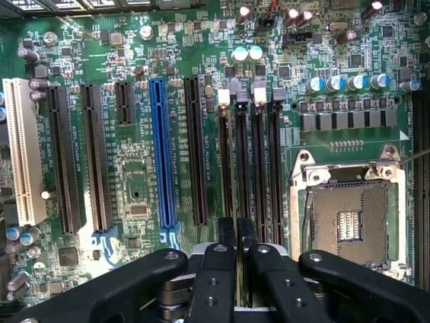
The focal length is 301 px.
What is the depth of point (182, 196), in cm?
19.2
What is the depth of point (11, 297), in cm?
18.1
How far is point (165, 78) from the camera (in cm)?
18.6
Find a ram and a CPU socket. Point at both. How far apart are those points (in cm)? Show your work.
Ram: at (234, 200), depth ~ 19.0 cm
CPU socket: at (345, 216), depth ~ 19.3 cm
Gap in the image plane ~ 7.3 cm
Depth gap = 19.3 - 19.0 = 0.3 cm
Total distance = sqrt(gap in the image plane**2 + depth gap**2) = sqrt(7.3**2 + 0.3**2) = 7.3 cm
